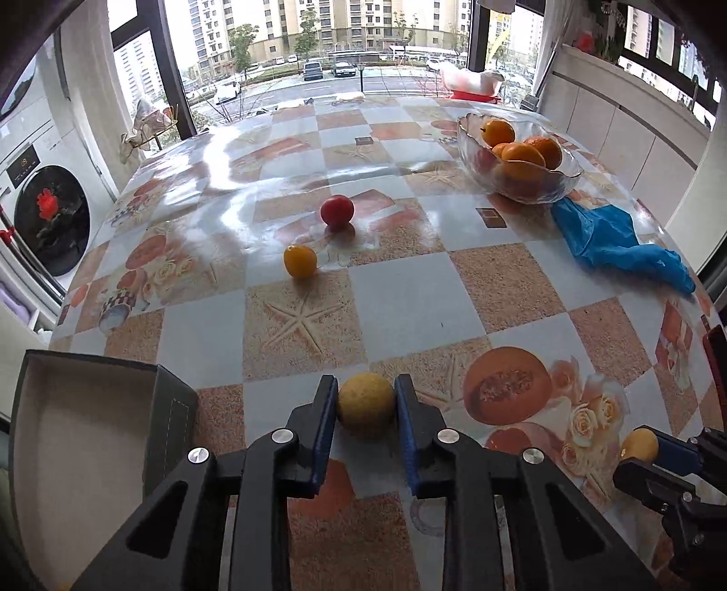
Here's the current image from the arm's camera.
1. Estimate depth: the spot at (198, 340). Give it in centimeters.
14.6 centimeters
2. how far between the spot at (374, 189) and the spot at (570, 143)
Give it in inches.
15.6 inches
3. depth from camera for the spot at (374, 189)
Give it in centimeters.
21.8 centimeters
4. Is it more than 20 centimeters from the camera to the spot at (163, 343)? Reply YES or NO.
NO
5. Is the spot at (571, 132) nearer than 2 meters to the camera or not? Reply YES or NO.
YES
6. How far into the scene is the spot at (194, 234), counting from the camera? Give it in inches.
7.9 inches
